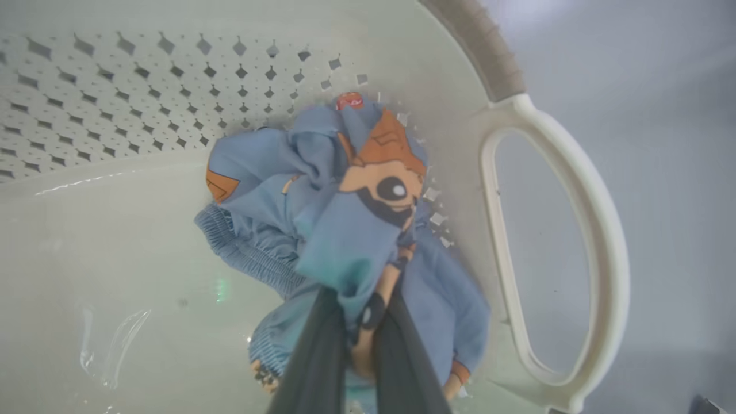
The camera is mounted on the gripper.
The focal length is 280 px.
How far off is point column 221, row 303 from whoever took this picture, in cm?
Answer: Estimated at 21.2 cm.
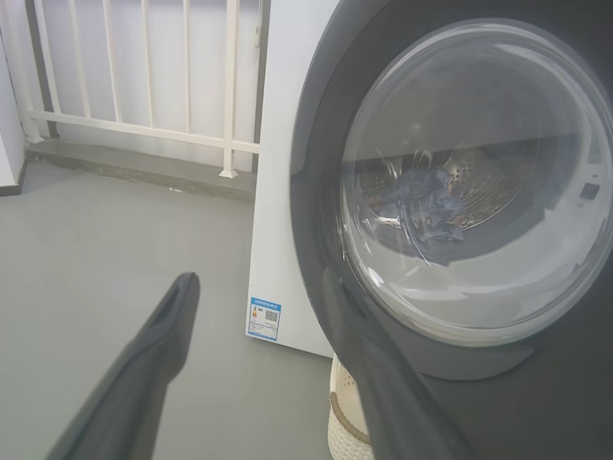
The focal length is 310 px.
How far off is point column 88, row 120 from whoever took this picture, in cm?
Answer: Estimated at 147.5 cm.
